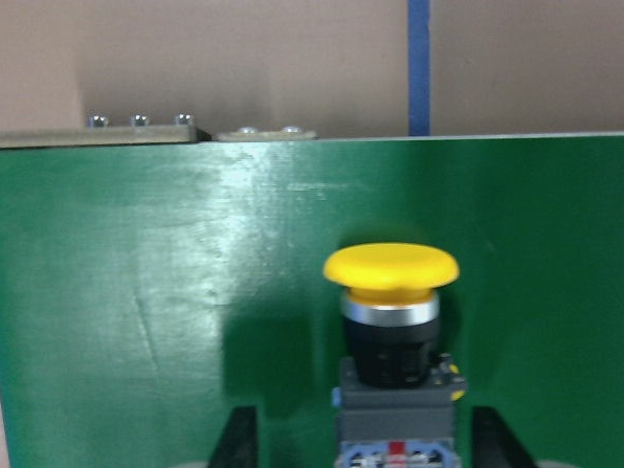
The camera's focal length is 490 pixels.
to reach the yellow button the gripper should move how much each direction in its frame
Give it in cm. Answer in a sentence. In the end effector's own frame, reaching the yellow button takes a move of 0.8 cm right, 5.3 cm up and 0.6 cm back.
